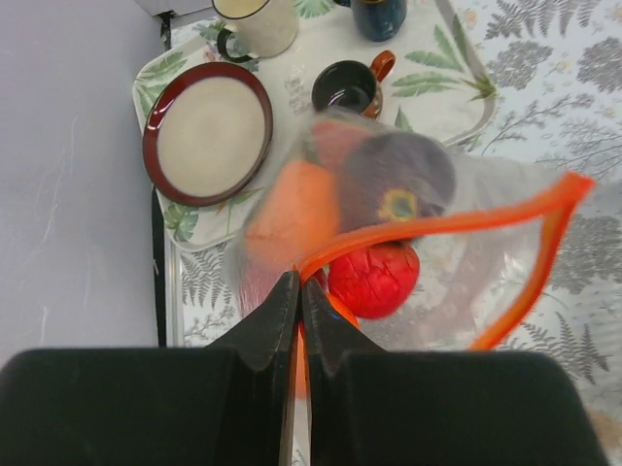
Input: How far does the camera sit from point (143,18)? I need it in cm.
Output: 59.6
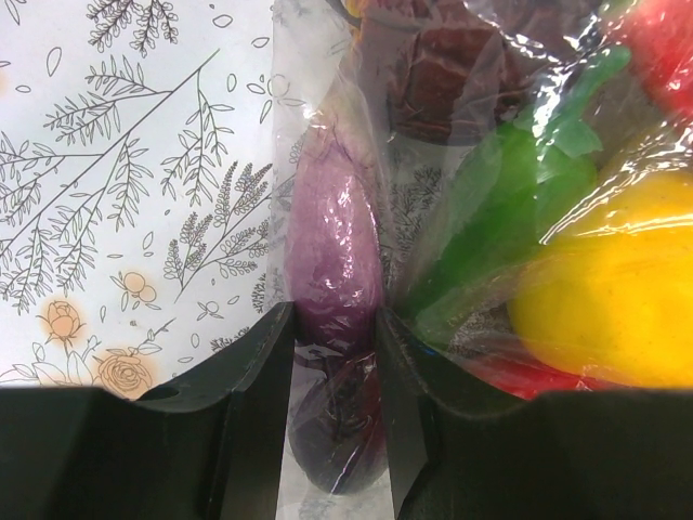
Input: How far does the camera sit from point (487,367)? I need it in cm.
Output: 13.7
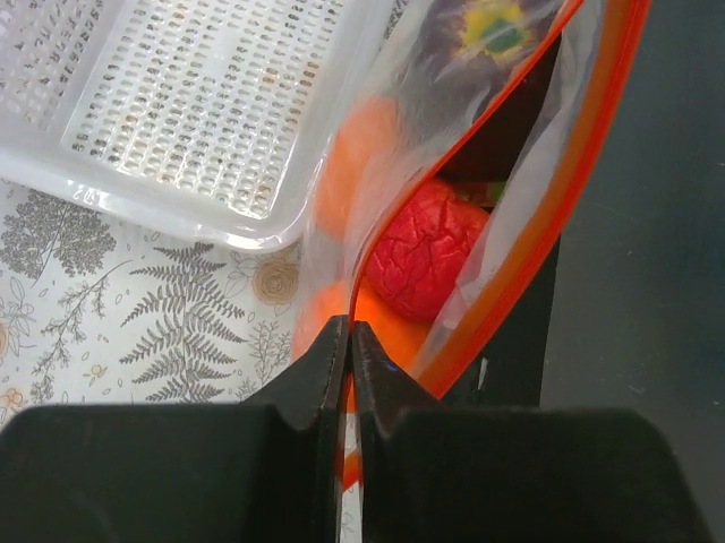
Input: How far does the camera sit from point (207,192)? I need it in cm.
Output: 38.0
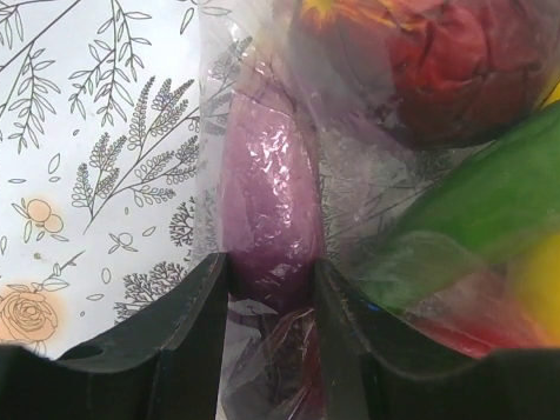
Input: How far does the camera sit from point (450,117)? I need it in cm.
Output: 12.7
